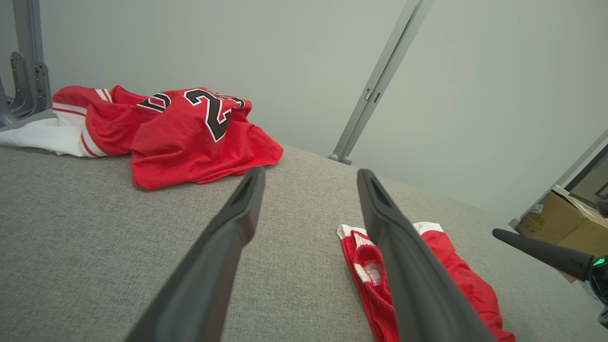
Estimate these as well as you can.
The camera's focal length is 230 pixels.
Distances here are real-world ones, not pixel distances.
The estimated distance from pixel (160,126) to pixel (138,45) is 19.6 in.
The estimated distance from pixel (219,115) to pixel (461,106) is 30.3 in.
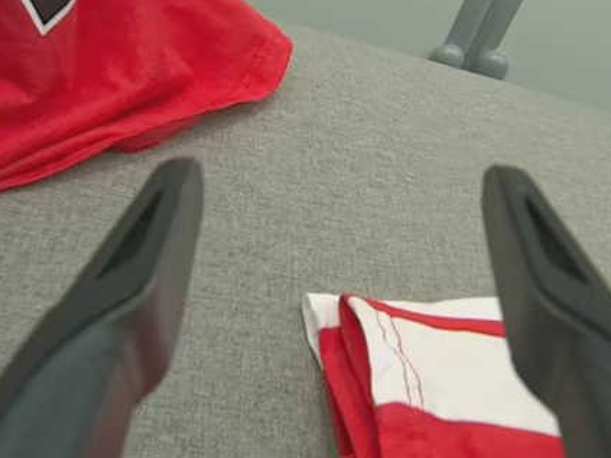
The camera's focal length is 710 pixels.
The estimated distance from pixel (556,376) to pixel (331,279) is 6.2 in.
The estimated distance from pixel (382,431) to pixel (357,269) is 2.7 in.
